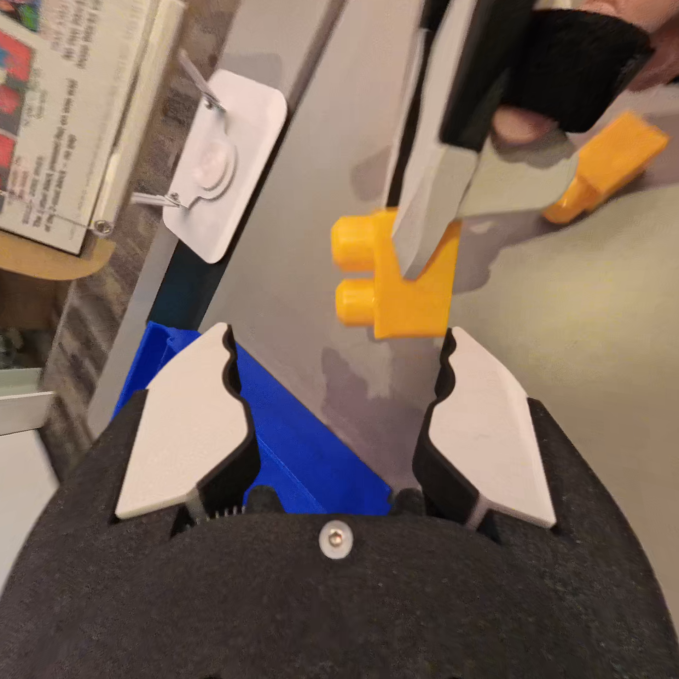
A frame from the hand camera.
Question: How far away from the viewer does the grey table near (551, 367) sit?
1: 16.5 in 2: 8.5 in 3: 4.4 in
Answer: 2: 8.5 in

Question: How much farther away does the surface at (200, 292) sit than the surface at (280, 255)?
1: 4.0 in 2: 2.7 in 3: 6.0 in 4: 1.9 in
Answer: 2: 2.7 in

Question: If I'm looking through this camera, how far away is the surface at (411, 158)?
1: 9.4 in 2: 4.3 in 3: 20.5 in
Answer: 2: 4.3 in

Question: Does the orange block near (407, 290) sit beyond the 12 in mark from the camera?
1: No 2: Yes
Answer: 1: No

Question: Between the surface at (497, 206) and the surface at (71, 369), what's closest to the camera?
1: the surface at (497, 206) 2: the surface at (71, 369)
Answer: 1: the surface at (497, 206)

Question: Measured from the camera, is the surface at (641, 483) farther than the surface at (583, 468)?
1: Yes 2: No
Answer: 1: Yes

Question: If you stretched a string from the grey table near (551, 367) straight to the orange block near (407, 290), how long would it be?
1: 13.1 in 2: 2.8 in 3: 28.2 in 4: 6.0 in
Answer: 4: 6.0 in

